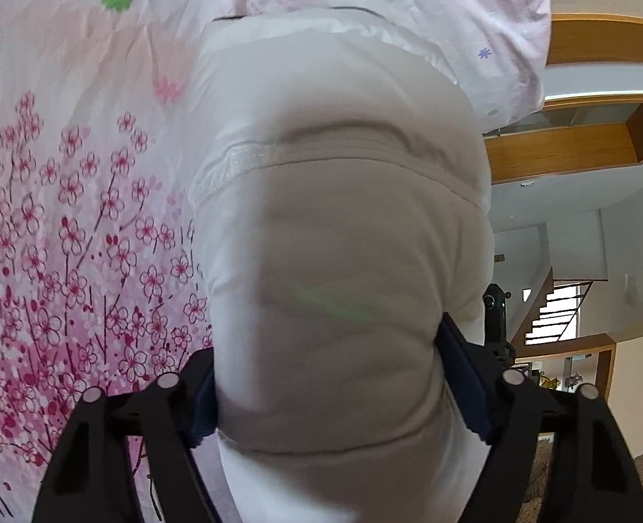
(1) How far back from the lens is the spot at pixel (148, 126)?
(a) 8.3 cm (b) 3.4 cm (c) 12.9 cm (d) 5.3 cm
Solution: c
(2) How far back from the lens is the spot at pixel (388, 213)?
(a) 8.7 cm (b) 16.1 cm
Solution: a
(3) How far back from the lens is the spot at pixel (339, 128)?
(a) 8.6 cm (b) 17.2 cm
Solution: a
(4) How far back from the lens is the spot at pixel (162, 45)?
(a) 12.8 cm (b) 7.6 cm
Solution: a
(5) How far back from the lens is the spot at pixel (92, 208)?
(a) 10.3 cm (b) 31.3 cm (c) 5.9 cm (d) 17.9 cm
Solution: a
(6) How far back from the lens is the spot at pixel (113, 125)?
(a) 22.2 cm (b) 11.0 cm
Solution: b
